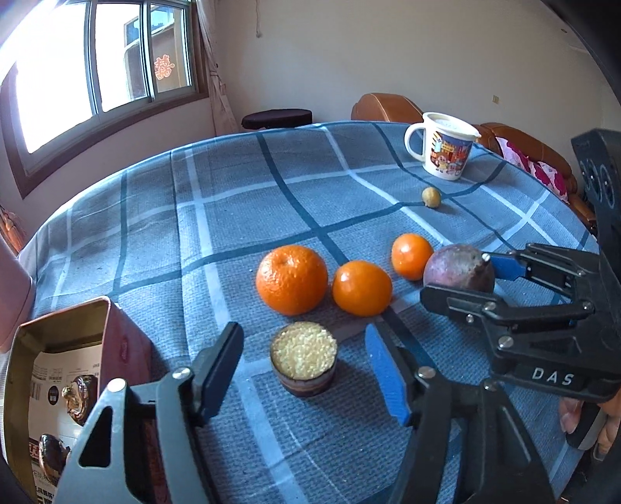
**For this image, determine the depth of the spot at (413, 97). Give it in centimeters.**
~172.0 cm

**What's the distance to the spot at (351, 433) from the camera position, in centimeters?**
~10.1 cm

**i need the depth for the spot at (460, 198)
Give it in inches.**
~11.0 in

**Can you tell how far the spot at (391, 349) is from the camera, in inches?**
~3.4 in

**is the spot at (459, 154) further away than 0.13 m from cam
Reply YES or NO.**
YES

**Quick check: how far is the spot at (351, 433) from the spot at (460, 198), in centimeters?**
~32.9 cm

